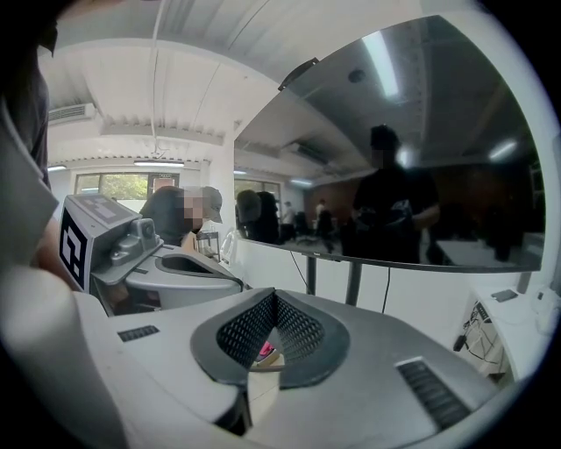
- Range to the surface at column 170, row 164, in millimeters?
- 2515 millimeters
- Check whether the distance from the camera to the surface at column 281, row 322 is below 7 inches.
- yes
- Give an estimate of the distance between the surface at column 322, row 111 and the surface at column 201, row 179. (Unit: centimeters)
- 386.3 centimeters
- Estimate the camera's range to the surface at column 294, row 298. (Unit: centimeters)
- 8.6 centimeters
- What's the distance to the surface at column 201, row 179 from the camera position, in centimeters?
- 330.5 centimeters
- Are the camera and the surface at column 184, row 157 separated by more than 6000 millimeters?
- no
